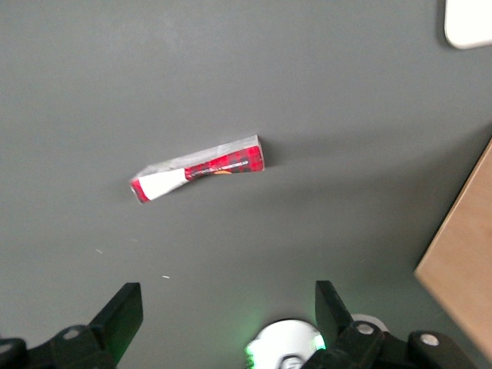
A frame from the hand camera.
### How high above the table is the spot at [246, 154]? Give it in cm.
10.0 centimeters

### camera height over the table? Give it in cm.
54.2 centimeters

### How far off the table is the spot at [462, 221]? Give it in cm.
5.3 centimeters

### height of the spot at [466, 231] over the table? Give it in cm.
7.1 centimeters

